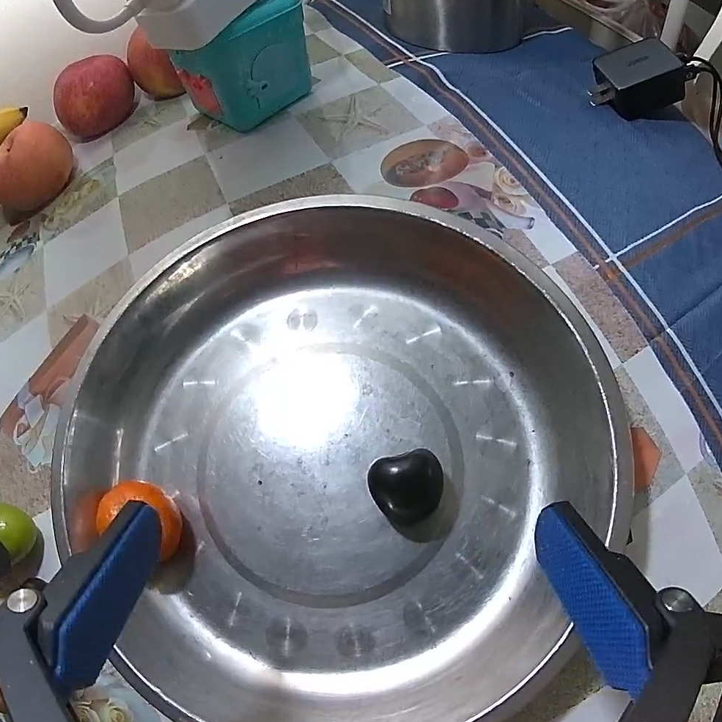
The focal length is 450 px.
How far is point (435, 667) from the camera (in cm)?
14.5
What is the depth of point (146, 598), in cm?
16.2
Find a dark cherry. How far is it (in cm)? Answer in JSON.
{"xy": [407, 486], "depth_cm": 15.5}
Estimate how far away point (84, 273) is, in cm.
23.7
